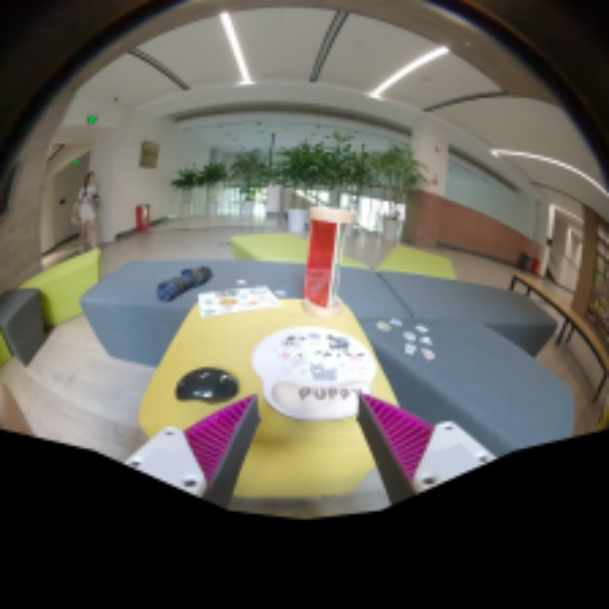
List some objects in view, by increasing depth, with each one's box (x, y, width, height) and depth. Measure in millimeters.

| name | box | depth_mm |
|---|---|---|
| black computer mouse | [177, 367, 62, 35] | 321 |
| sticker sheet | [253, 326, 122, 95] | 393 |
| sticker sheet | [198, 285, 85, 33] | 617 |
| green bench | [231, 234, 139, 35] | 1314 |
| green bench | [375, 245, 82, 35] | 1392 |
| green potted plant | [372, 144, 55, 98] | 3649 |
| red fire extinguisher box | [136, 204, 14, 27] | 4037 |
| green potted plant | [171, 166, 27, 52] | 5151 |
| green potted plant | [198, 163, 30, 52] | 5204 |
| green potted plant | [228, 152, 44, 63] | 5286 |

